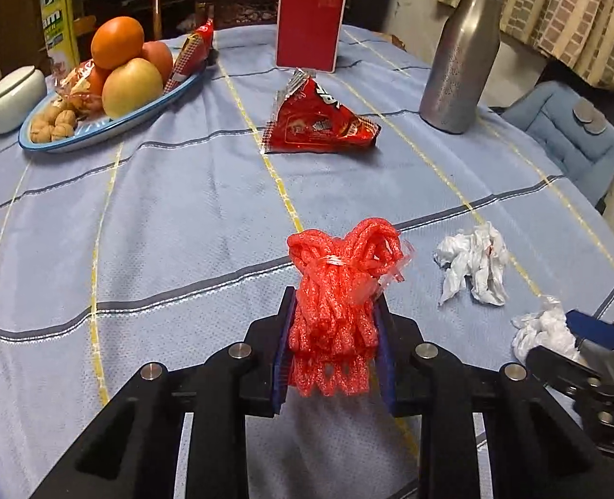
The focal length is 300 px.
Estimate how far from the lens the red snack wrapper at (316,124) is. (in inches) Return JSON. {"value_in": 9.7}
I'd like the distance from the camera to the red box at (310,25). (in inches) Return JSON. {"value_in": 13.3}
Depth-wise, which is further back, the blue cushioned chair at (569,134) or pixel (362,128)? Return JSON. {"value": "blue cushioned chair at (569,134)"}
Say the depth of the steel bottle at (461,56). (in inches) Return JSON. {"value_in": 9.7}
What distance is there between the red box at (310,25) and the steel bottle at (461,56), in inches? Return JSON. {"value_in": 8.8}
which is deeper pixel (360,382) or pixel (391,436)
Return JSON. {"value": "pixel (391,436)"}
